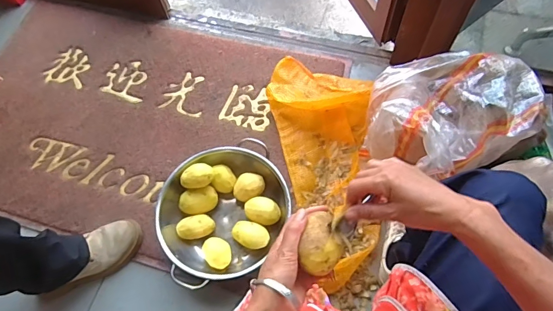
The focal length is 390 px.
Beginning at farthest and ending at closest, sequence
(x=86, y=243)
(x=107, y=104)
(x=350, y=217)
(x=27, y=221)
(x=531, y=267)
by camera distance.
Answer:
(x=107, y=104), (x=27, y=221), (x=86, y=243), (x=350, y=217), (x=531, y=267)

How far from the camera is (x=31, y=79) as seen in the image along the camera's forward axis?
114.7cm

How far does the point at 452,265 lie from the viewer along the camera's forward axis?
1.624 feet

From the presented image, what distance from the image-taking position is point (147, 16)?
121.5cm

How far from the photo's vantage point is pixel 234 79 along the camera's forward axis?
1.13 metres

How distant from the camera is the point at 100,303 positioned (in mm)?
892

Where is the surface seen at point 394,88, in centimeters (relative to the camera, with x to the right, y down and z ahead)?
(25.9, -14.6, 84.9)

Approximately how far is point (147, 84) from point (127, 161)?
24.5 centimetres

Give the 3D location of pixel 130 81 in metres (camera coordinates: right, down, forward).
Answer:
(-0.432, -0.218, 1.146)

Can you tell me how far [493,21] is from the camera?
4.159 feet

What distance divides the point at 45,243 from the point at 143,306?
26.2 cm

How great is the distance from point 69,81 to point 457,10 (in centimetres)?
107.0

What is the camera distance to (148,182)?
3.336ft

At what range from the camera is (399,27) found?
101.0 centimetres

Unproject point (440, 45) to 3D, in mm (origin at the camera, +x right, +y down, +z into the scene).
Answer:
(412, -277, 975)

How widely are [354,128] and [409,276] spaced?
58.3cm

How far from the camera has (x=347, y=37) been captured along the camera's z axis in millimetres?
1216

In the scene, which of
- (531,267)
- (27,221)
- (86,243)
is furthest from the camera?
(27,221)

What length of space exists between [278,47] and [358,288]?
2.346ft

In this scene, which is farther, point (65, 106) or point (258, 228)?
point (65, 106)

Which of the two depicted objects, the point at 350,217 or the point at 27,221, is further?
the point at 27,221

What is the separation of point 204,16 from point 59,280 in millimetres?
868

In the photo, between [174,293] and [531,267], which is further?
[174,293]
